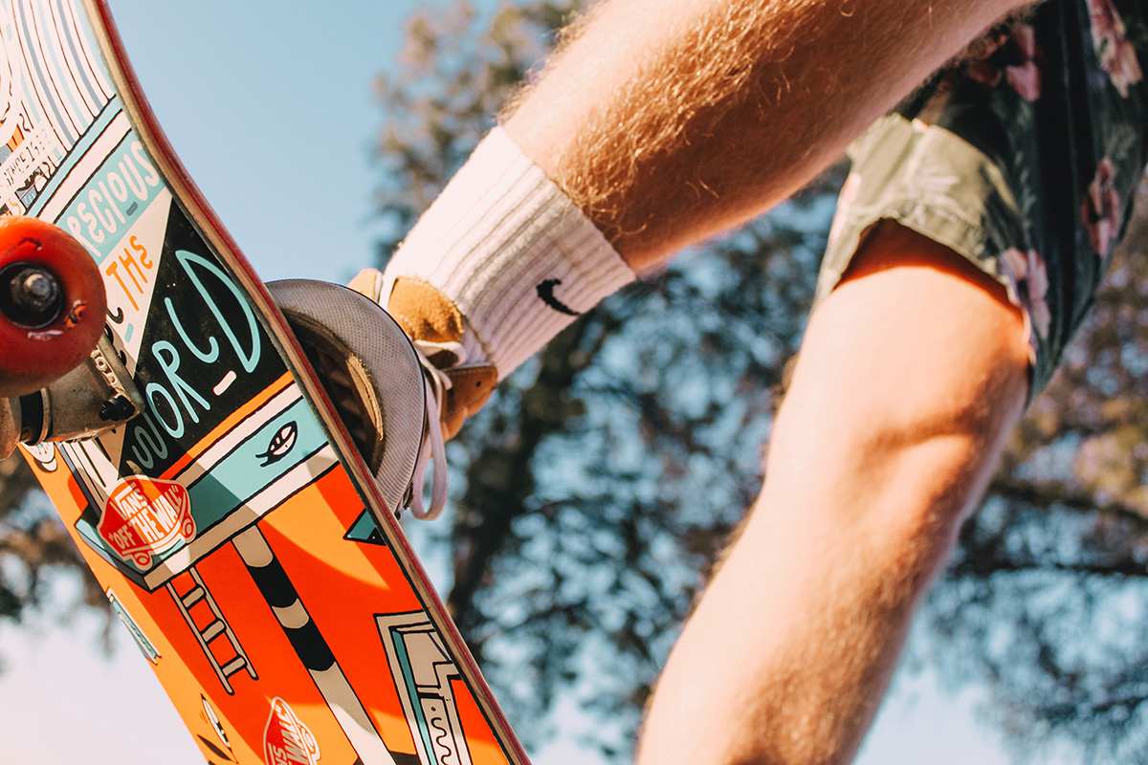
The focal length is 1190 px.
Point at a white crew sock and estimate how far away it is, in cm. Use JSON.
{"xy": [509, 253], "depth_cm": 65.3}
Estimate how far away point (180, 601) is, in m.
0.662
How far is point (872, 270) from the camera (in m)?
0.784
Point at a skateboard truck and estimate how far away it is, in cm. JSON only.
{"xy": [80, 401], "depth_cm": 58.7}
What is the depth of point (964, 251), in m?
0.738
